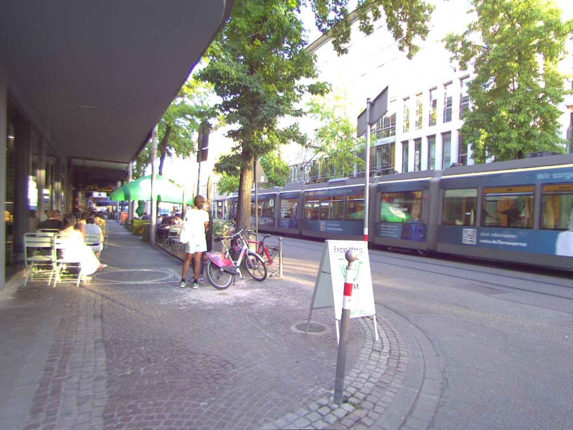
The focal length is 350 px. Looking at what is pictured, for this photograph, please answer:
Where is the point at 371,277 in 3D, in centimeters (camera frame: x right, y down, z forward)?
(209, 146, 847)

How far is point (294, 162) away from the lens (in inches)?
1819

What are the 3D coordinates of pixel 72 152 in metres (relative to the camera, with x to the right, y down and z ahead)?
(-8.95, -2.51, 15.39)

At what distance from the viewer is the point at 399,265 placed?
10245 millimetres

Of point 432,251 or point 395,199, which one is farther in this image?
point 395,199

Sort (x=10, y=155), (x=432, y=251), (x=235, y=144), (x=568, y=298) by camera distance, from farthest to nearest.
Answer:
(x=432, y=251)
(x=235, y=144)
(x=10, y=155)
(x=568, y=298)

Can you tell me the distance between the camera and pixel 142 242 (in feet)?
48.9

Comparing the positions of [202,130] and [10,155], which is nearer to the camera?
[10,155]

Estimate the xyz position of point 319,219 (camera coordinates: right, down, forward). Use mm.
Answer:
(1900, 265, 19596)

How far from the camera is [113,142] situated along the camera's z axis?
40.5ft

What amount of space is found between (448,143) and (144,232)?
2042 centimetres

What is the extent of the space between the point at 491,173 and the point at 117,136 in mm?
11823

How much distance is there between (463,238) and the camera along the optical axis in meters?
11.7

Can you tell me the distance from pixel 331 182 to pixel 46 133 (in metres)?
12.8

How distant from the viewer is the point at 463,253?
13.4m

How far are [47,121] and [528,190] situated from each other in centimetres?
1346

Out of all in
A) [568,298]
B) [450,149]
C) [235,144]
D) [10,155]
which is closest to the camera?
[568,298]

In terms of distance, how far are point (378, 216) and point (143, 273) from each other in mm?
10581

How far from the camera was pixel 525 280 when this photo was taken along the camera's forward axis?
27.1 ft

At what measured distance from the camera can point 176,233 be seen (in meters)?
6.58

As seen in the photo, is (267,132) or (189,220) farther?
(267,132)

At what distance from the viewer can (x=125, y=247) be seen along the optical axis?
12558 mm

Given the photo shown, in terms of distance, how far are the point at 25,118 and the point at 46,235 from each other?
95.3 inches
